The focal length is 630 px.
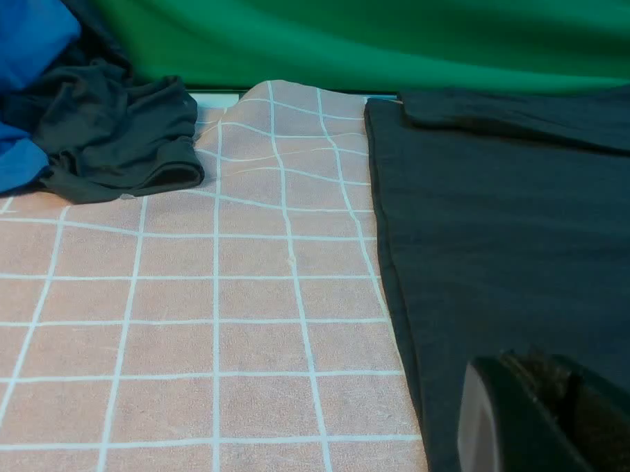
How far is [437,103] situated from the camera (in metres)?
0.60

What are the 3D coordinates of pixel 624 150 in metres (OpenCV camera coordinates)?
(0.268, -0.074, 0.564)

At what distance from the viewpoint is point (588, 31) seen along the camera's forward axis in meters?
0.65

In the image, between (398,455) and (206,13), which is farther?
(206,13)

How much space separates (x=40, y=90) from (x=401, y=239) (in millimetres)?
285

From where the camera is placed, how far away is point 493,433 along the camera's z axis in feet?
0.32

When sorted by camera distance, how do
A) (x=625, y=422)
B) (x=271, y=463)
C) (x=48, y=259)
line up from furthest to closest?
(x=48, y=259) > (x=271, y=463) > (x=625, y=422)

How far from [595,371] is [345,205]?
195 millimetres

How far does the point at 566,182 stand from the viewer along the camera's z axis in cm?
51.3

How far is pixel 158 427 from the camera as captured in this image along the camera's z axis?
0.27m

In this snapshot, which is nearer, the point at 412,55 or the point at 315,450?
the point at 315,450

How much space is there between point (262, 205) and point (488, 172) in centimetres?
19.4

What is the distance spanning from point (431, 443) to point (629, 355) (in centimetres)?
13.7

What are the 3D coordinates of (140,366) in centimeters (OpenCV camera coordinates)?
(-8.5, 6.4, 30.2)

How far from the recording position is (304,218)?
1.416 ft

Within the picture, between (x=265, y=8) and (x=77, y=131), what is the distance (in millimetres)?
233

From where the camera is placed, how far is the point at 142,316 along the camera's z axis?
332 millimetres

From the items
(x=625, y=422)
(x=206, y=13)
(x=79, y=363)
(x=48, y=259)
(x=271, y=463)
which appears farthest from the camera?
(x=206, y=13)

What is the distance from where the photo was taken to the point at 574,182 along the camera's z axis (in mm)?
514

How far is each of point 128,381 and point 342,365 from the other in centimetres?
10.5

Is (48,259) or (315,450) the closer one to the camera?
(315,450)

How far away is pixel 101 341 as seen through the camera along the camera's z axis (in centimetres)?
31.3

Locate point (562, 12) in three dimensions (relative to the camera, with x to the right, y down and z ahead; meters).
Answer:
(0.240, -0.218, 0.633)
